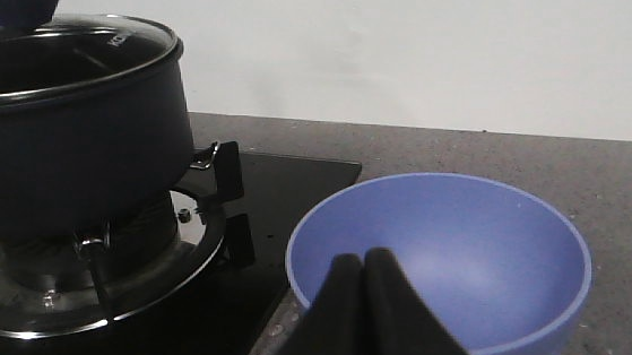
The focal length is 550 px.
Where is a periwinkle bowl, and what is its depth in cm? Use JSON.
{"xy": [493, 260], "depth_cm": 32.7}
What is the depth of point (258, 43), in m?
0.615
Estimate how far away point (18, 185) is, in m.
0.289
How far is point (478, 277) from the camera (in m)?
0.333
